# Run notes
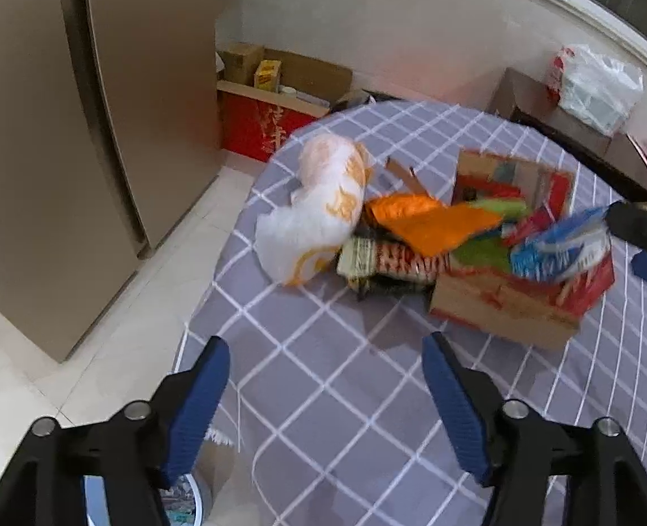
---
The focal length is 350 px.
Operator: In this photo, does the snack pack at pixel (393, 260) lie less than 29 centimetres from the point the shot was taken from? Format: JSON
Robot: {"estimate": true}
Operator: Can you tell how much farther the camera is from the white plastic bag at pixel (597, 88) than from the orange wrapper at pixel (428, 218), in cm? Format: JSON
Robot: {"estimate_cm": 42.7}
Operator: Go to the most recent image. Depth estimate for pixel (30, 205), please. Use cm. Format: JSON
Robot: {"estimate_cm": 50.2}
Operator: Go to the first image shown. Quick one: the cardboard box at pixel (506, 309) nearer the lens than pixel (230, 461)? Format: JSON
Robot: {"estimate": true}
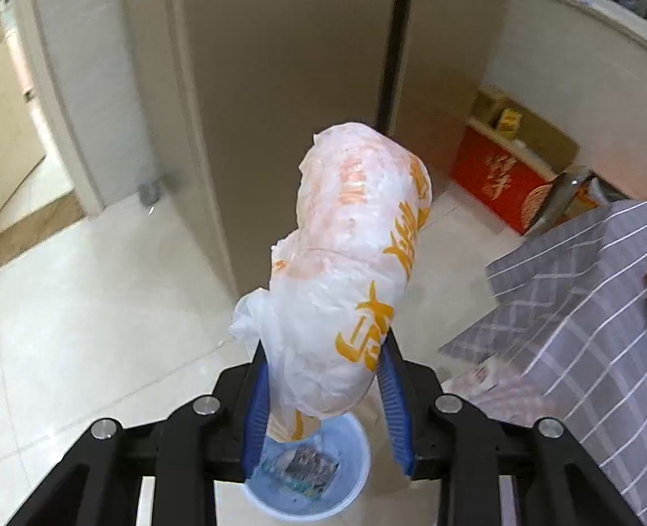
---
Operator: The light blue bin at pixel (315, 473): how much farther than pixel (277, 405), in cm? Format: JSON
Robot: {"estimate_cm": 59.5}
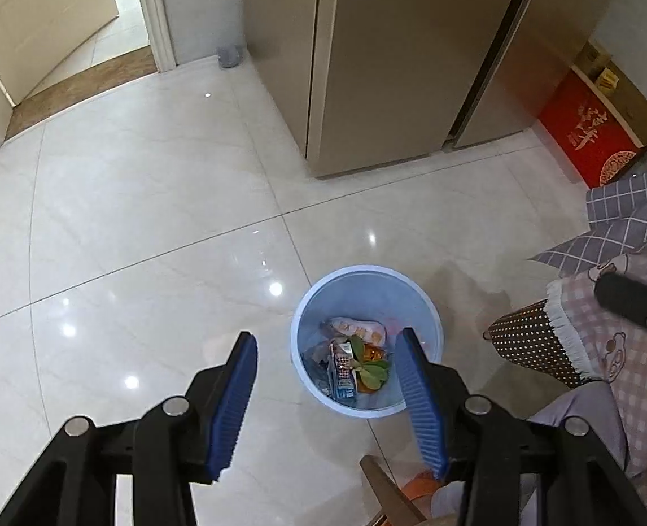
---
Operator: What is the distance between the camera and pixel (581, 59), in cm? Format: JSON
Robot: {"estimate_cm": 85.0}
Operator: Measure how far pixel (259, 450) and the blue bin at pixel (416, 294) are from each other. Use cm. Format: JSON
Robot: {"estimate_cm": 47.1}
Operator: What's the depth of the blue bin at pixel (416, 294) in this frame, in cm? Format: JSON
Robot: {"estimate_cm": 56.0}
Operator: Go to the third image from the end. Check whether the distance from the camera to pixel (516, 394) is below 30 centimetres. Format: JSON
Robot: {"estimate": true}
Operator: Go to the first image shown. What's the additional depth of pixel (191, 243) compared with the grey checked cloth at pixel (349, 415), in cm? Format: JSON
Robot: {"estimate_cm": 90.0}
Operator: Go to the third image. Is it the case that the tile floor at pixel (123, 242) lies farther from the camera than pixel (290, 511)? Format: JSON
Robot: {"estimate": true}
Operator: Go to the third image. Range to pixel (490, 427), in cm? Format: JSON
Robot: {"estimate_cm": 6.8}
